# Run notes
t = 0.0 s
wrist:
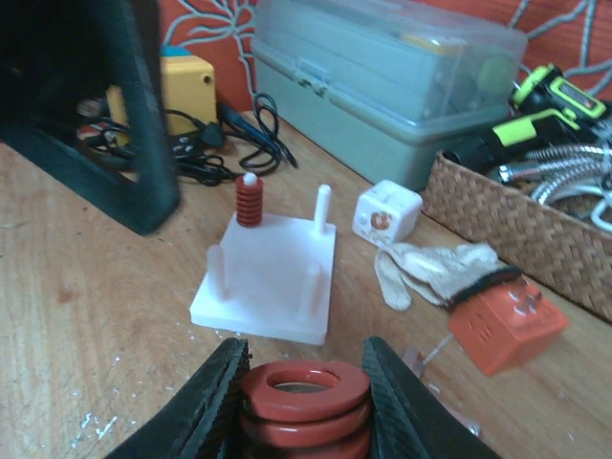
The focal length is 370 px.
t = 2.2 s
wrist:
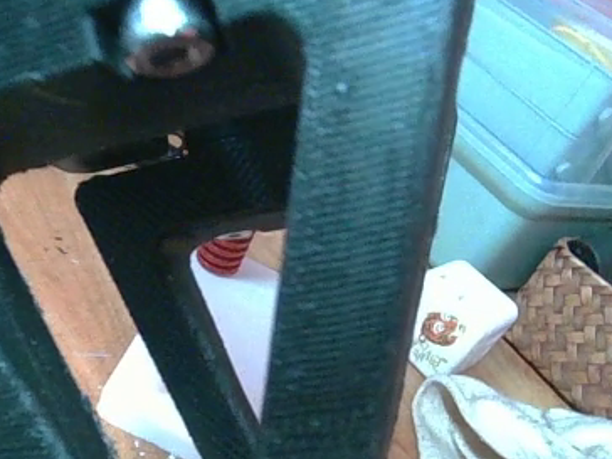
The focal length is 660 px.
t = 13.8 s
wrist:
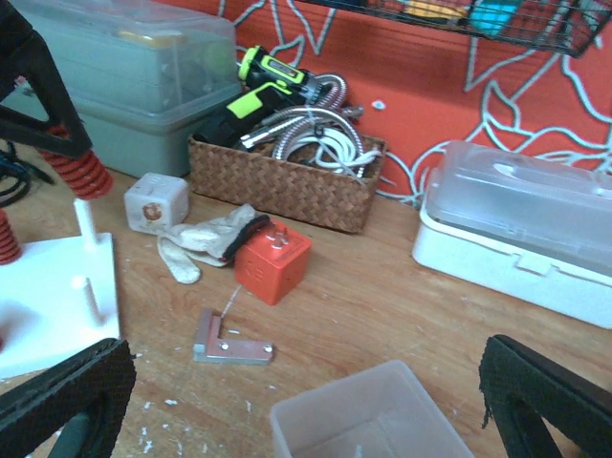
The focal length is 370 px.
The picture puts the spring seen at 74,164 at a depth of 258mm.
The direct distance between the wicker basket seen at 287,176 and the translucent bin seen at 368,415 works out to 296mm.
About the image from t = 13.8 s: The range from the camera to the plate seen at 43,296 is 348mm.
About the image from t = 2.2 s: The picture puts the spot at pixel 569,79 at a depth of 472mm.
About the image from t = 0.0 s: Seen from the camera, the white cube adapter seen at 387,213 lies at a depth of 404mm.
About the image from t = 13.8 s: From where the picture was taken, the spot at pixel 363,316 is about 402mm away.
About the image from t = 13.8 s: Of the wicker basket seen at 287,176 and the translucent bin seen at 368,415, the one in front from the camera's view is the translucent bin.
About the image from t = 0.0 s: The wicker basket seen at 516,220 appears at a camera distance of 403mm.
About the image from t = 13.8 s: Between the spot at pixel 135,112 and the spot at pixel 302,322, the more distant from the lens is the spot at pixel 135,112.
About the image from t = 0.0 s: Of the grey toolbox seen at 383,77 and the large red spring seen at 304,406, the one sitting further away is the grey toolbox.
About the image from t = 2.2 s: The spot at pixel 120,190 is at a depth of 114mm.
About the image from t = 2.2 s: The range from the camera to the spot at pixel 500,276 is 532mm.
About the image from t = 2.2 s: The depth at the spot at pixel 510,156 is 494mm.
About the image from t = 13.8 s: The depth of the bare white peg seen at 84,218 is 387mm.
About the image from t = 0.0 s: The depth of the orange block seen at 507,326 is 287mm.
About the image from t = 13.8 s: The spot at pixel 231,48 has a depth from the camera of 570mm.
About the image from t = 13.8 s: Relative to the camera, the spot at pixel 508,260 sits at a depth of 430mm.
